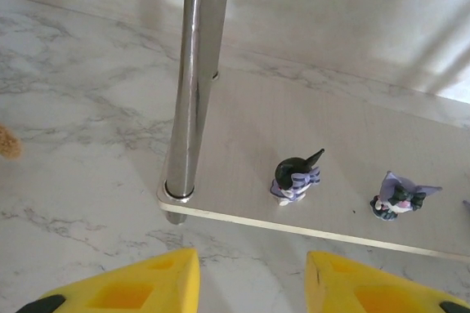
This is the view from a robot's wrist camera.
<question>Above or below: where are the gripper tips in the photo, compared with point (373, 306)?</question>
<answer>In the photo, the gripper tips are above point (373, 306).</answer>
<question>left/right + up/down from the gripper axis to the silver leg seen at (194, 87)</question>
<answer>You'd move 0.035m left and 0.023m up.</answer>
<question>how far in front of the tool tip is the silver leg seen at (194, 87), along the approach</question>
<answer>Roughly 0.111m ahead of the tips.</answer>
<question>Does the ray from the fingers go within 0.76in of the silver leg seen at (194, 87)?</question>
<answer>No.</answer>
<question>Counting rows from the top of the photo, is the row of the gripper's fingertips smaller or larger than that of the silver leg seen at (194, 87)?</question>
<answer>The row number is larger for the gripper's fingertips.</answer>
